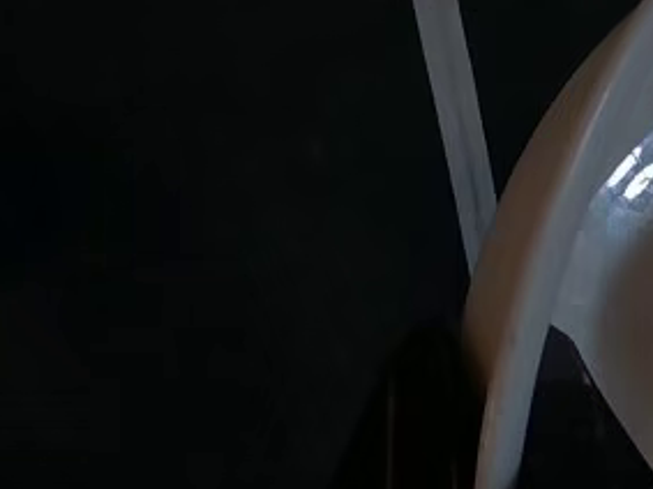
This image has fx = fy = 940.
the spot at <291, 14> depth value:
0.62m
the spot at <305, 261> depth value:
0.64m
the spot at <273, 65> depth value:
0.62m
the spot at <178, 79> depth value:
0.62m
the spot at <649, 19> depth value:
0.07m
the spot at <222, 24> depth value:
0.61m
